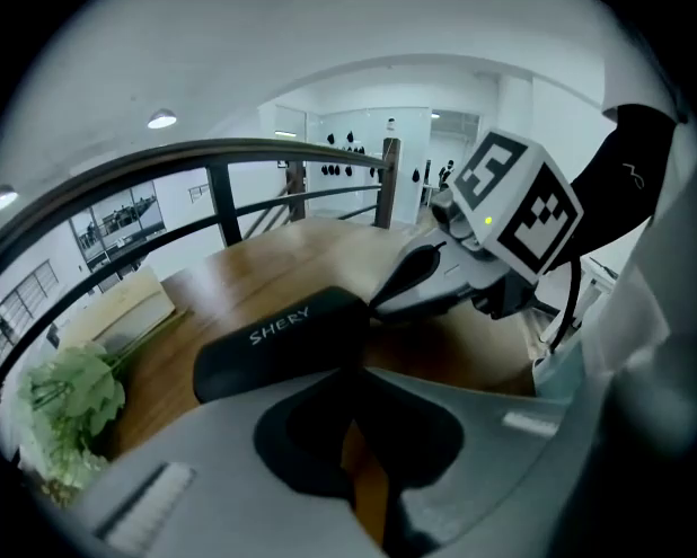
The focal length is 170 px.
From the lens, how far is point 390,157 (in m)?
1.467

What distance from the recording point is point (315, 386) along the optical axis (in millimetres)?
72

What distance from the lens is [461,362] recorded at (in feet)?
0.486

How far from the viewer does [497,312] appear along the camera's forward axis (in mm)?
127

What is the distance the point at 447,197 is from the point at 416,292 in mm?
83

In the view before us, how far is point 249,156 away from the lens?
0.442m

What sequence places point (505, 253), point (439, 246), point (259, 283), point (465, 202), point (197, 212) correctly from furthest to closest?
point (197, 212), point (259, 283), point (439, 246), point (465, 202), point (505, 253)

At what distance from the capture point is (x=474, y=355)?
0.154m

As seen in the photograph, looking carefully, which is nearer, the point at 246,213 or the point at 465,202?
the point at 465,202

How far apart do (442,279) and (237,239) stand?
606 millimetres

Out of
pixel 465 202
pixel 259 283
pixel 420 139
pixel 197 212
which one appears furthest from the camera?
pixel 420 139

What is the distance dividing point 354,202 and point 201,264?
12.854ft

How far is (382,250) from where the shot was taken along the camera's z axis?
36.2 cm

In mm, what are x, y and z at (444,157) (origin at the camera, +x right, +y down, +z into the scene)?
(2190, -2812, 3115)

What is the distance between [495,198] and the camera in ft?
0.227

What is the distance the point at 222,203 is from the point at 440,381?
64.5 cm

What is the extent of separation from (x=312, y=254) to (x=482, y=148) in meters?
0.307

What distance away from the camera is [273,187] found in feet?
7.014

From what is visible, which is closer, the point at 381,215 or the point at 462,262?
the point at 462,262

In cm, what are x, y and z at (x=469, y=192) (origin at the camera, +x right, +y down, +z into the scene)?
(8.0, -5.8, 9.2)

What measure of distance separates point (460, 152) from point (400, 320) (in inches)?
182.79

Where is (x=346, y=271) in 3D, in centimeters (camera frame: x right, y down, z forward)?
(-0.3, -1.3, 28.8)

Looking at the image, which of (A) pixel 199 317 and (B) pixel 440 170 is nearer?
(A) pixel 199 317
